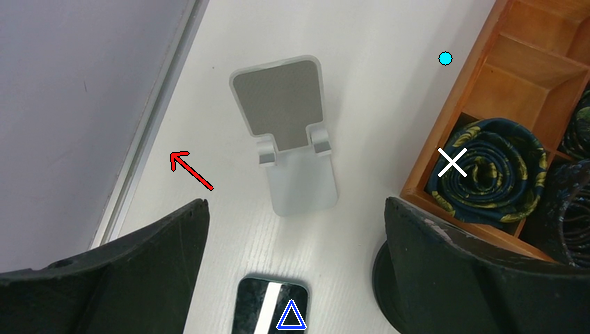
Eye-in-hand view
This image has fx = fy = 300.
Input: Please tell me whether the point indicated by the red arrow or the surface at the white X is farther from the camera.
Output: the point indicated by the red arrow
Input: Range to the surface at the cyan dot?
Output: 12.7 inches
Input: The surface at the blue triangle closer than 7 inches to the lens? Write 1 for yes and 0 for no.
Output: 0
